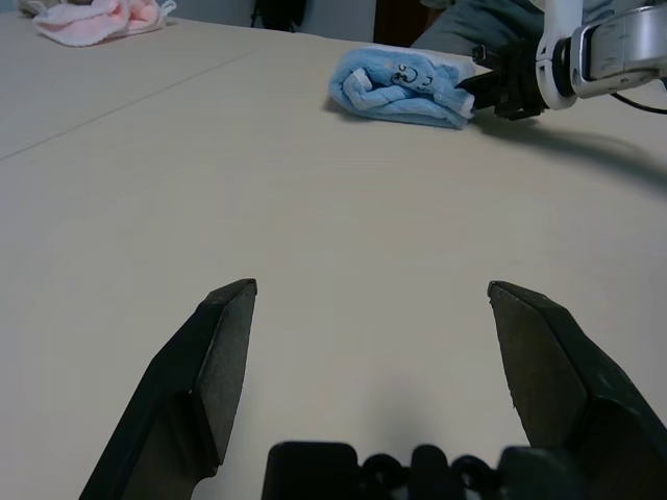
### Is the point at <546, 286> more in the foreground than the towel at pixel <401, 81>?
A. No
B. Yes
B

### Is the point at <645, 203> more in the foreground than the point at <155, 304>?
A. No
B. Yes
A

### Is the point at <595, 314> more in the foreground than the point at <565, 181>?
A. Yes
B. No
A

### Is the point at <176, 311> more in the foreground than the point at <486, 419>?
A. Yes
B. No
B

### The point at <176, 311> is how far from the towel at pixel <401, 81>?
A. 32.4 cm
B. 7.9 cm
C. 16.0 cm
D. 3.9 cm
A

